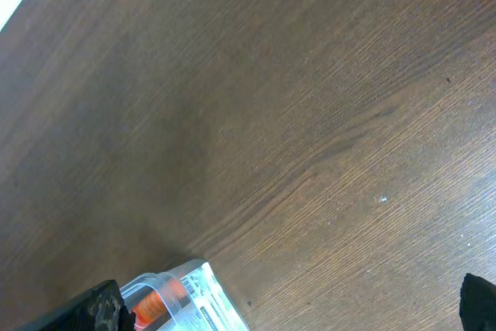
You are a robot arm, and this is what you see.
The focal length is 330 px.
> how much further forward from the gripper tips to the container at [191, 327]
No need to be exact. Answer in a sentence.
The remaining forward travel before the fingers are even with the container at [191, 327] is 0.13 m.
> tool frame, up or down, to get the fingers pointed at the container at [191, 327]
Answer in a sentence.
In the gripper's frame, pointing straight at the container at [191, 327] requires the gripper to move down.
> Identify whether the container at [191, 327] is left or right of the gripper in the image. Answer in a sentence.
The container at [191, 327] lies to the gripper's left.
